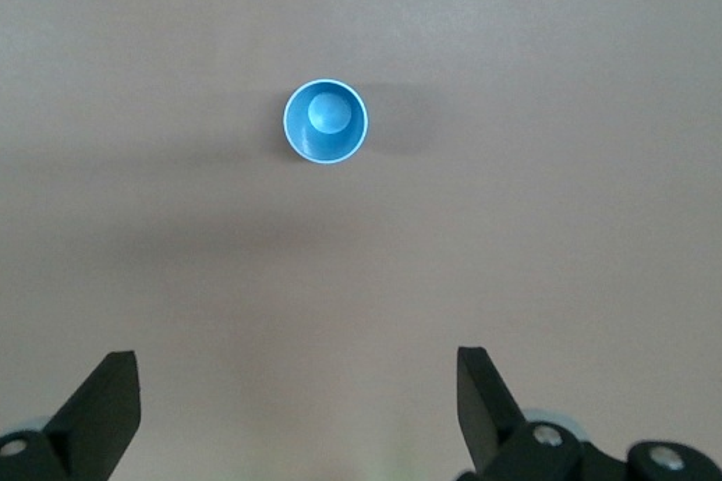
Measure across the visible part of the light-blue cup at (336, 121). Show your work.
True size ≈ 8.7 cm
Endpoints: (283, 121), (367, 121)
Size in pixels = 367 - 283 = 84 px
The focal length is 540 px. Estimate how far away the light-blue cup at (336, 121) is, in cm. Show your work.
Distance from the camera = focal length × true size / size in pixels = 540 × 8.7 / 84 = 55.9 cm
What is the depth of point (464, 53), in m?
0.581
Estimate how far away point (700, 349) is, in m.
0.628
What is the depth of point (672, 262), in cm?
61.1
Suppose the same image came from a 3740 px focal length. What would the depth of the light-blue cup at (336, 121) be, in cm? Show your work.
Distance from the camera = focal length × true size / size in pixels = 3740 × 8.7 / 84 = 387.4 cm
